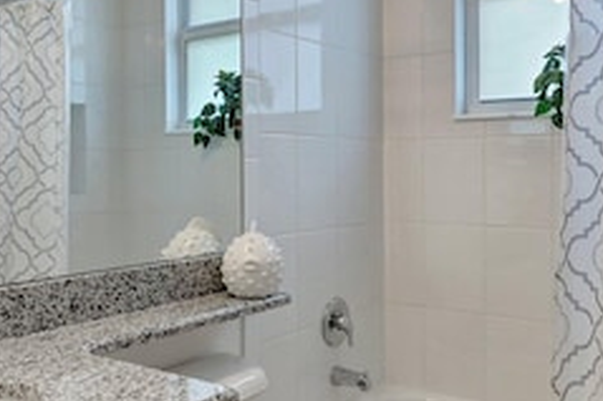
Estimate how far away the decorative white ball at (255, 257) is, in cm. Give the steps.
Endpoints: (252, 224), (252, 299)
Real size: about 18.1 cm
Apparent size = 299 - 224 = 75 px
Focal length: about 710 px
Distance from the camera = focal length * real size / apparent size = 710 * 18.1 / 75 = 171.3 cm
